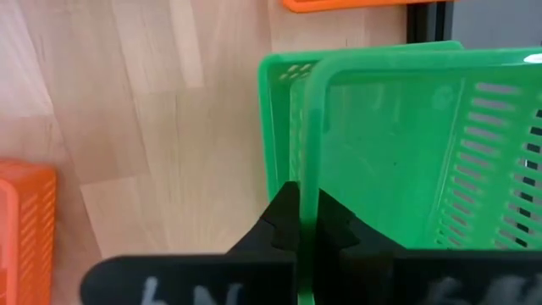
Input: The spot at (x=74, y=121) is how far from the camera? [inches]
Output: ~6.5 inches
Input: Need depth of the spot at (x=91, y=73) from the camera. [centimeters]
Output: ~16.0 centimeters
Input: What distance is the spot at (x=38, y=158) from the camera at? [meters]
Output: ~0.169 meters
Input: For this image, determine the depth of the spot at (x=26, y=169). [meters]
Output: ~0.158 meters
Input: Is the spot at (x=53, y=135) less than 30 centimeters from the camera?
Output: Yes
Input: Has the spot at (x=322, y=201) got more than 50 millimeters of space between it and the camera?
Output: Yes
